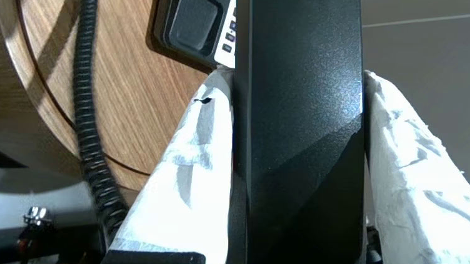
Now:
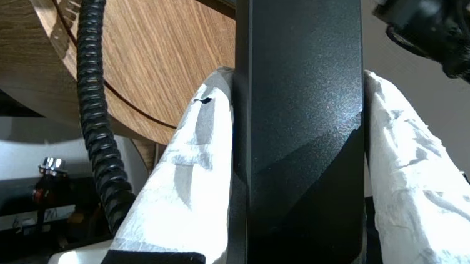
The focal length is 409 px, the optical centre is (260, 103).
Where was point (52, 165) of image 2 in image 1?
[36, 215]
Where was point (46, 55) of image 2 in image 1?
[27, 112]
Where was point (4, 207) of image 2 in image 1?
out of view
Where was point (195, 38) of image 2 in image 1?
[169, 91]
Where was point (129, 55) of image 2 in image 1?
[104, 109]
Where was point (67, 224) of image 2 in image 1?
out of view
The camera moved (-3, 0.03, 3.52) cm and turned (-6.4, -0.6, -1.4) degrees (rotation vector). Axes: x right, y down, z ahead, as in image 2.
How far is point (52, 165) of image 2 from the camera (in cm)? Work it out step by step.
Match in image 1: (36, 215)
Lens distortion: small
Corrected for the turn = (36, 215) rotated by (6.4, 0.6, 1.4) degrees = (45, 161)
Disparity in x = 45 − 52 = -7 px, too small to triangulate
Depth by eye ≈ 62.5 cm
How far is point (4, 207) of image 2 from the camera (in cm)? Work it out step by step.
Match in image 1: out of view, so can't triangulate
Depth by eye ≈ 57.0 cm
